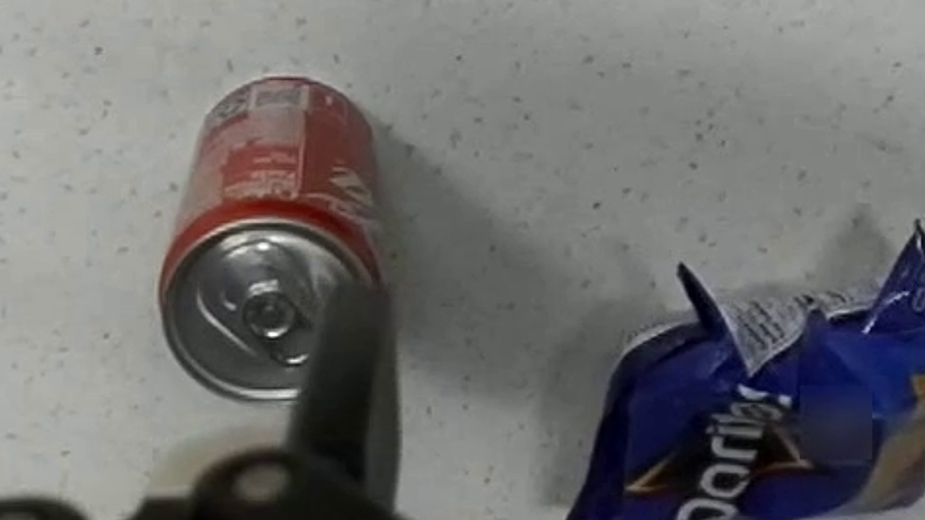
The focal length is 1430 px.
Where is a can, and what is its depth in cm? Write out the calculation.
Position in the image: (274, 219)
Opposite edges: (178, 212), (380, 269)
Span in the image = √((380 − 178)² + (269 − 212)²) = 210 px
Real span ≈ 5.4 cm
Distance from the camera = focal length × real span / span in the image = 1430 × 5.4 / 210 = 36.8 cm
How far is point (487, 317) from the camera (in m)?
0.482
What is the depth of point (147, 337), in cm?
47.1
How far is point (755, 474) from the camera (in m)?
0.447
